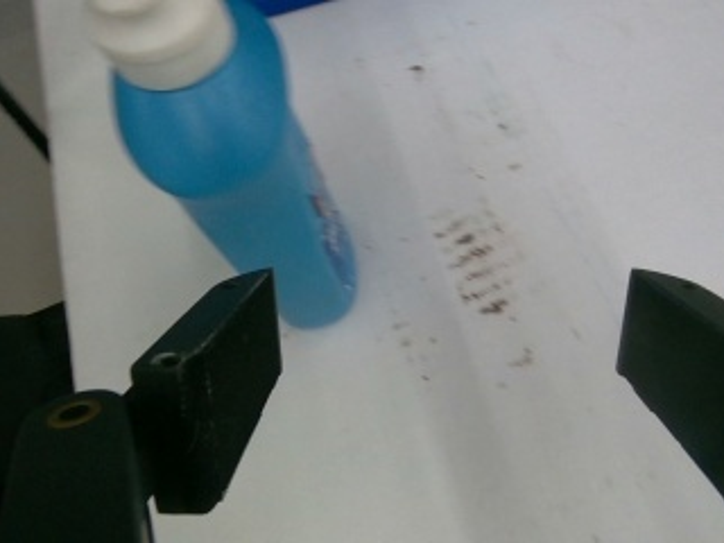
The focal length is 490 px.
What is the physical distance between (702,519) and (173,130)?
0.285 m

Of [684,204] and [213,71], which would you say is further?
[684,204]

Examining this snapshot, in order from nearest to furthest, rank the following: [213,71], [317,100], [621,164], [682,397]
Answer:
[682,397] → [213,71] → [621,164] → [317,100]

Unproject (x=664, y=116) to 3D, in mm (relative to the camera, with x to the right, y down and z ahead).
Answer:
(201, -103, 309)

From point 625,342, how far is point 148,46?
0.127 m

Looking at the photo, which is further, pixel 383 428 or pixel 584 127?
pixel 584 127

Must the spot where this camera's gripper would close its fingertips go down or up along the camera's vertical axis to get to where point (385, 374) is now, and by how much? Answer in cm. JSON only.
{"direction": "down", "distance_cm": 5.0}

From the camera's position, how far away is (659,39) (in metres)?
0.332

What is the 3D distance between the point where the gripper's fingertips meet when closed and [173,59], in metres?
0.086

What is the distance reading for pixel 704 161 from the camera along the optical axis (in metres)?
0.294

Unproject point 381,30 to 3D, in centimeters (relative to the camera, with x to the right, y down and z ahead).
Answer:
(1.5, -17.8, 36.2)

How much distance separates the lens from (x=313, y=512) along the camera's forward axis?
251 millimetres

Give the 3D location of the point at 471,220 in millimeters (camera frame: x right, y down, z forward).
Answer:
(68, -31, 298)

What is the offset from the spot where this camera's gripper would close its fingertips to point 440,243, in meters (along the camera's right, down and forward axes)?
(0.029, -0.024, 0.184)

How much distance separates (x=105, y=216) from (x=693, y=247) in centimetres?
36.6

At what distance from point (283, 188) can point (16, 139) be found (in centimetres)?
138.9

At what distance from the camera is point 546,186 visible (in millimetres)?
301

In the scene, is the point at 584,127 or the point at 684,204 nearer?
the point at 684,204

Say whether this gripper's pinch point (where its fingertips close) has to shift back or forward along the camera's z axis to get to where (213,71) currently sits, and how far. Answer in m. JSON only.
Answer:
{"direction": "forward", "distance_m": 0.018}

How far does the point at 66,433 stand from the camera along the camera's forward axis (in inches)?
2.52

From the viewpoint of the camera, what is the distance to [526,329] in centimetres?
27.1

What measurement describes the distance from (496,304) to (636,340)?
0.187 meters

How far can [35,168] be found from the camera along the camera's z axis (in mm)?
1220

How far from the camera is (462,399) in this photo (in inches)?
10.30

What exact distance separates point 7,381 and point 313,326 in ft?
0.961

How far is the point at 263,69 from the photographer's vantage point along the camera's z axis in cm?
13.8

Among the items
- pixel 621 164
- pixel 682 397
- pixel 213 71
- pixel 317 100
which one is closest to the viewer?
pixel 682 397
